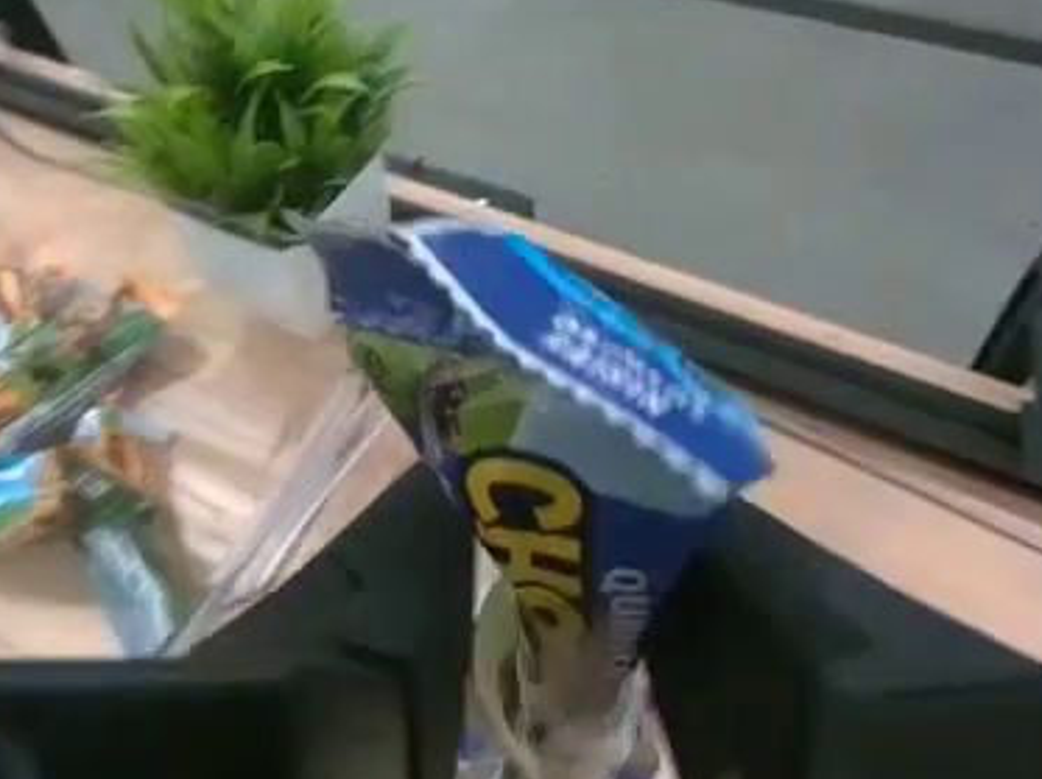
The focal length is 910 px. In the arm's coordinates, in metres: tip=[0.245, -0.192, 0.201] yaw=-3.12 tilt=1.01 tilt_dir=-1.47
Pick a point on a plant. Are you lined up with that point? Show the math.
Plant: pixel (255, 118)
Where the gripper would land, going straight down: (547, 472)
Offset right in the image ≈ -0.093 m
Offset up in the image ≈ 0.188 m
Image right, in the arm's axes = (cos(yaw), sin(yaw)) = (cos(-3.12), sin(-3.12)) = (-1.000, -0.022)
Image up, in the arm's axes = (-sin(yaw), cos(yaw)) = (0.022, -1.000)
Move = offset right × image right + offset up × image up = -0.093 × (-1.000, -0.022) + 0.188 × (0.022, -1.000) = (0.097, -0.186) m
New position = tip + move = (0.245, -0.192) + (0.097, -0.186) = (0.342, -0.378) m
Distance to move = √(0.097² + (-0.186)²) = 0.210 m
Lined up (within 0.02 m)? 0.210 ≥ 0.02, so no
